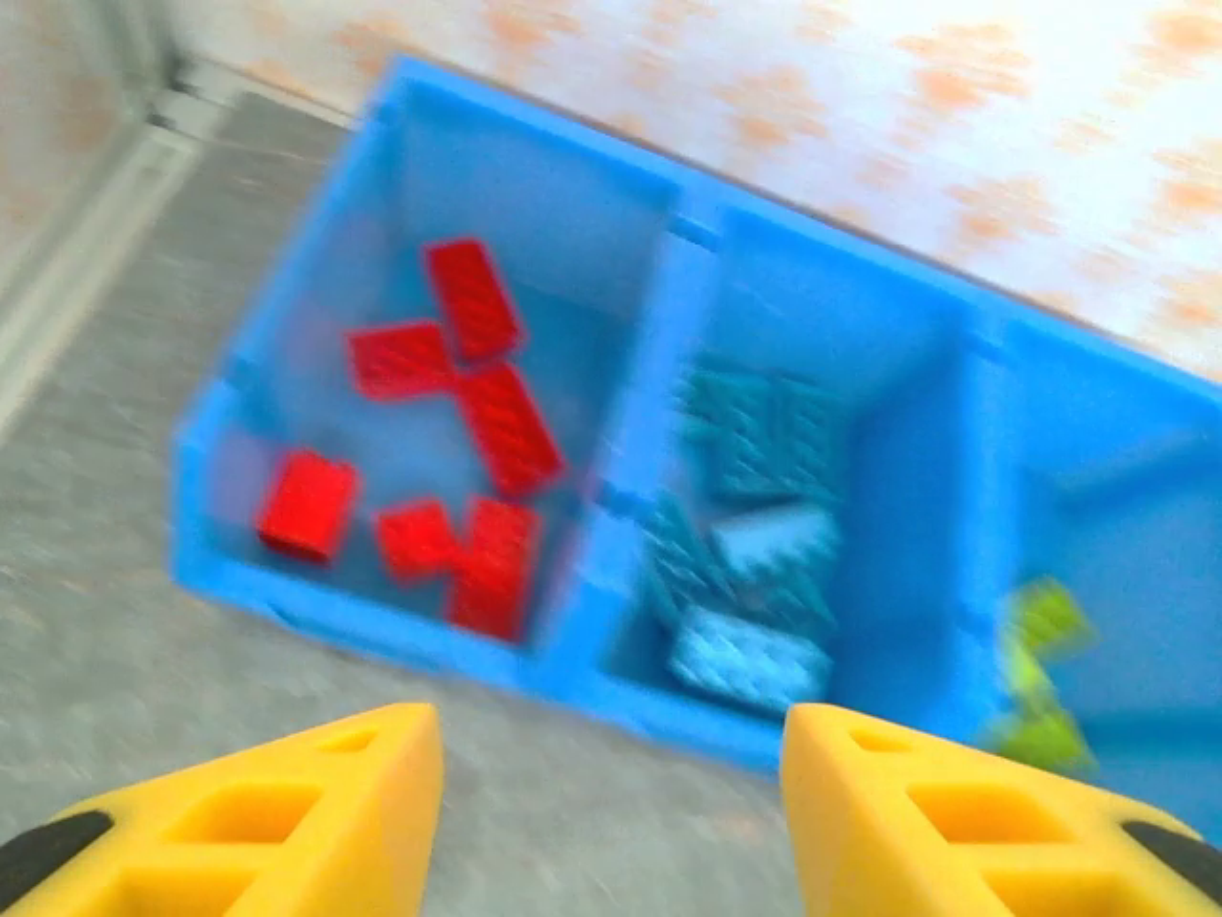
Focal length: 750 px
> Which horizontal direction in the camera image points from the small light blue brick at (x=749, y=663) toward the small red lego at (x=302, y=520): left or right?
left
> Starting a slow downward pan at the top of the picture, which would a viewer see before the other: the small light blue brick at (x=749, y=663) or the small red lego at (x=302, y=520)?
the small red lego
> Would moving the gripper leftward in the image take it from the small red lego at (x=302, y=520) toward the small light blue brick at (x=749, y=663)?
no
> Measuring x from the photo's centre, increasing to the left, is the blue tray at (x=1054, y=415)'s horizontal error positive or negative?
negative
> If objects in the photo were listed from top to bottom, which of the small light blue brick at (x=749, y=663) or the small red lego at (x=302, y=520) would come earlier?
the small red lego
